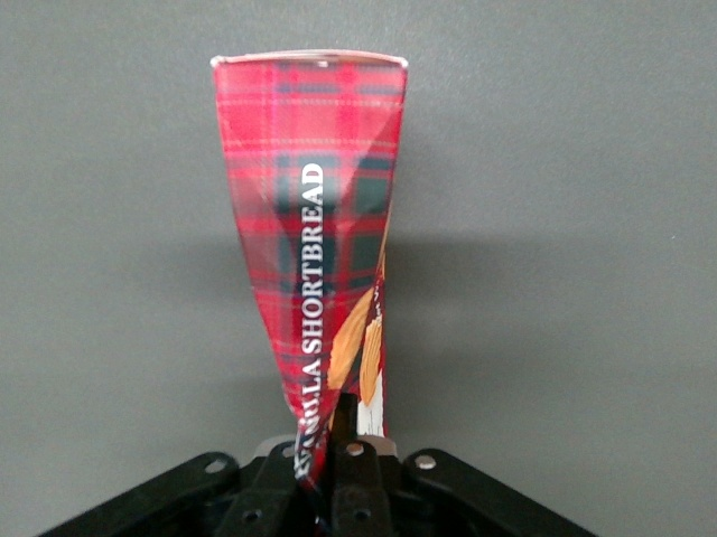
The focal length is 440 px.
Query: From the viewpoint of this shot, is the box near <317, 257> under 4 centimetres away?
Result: no
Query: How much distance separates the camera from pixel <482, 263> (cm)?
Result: 21.0 centimetres
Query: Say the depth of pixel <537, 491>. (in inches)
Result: 9.6 inches
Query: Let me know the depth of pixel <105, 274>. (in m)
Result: 0.215 metres
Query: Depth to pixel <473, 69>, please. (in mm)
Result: 188 millimetres
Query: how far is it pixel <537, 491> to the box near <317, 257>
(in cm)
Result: 22.8 centimetres
